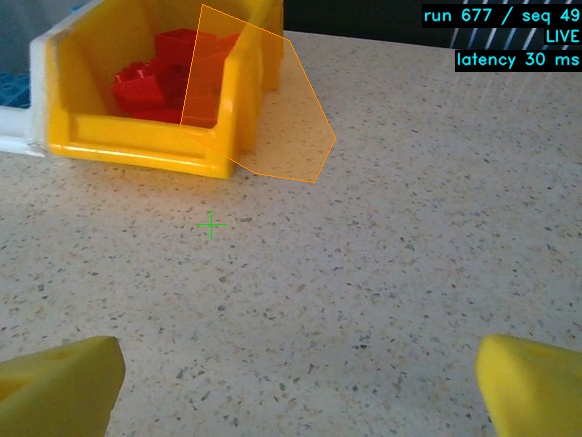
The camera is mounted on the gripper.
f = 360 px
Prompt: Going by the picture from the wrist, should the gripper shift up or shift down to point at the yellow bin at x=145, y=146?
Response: up

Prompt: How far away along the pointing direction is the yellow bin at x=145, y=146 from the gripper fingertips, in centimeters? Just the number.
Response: 14.7

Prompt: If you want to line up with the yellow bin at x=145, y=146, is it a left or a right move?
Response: left

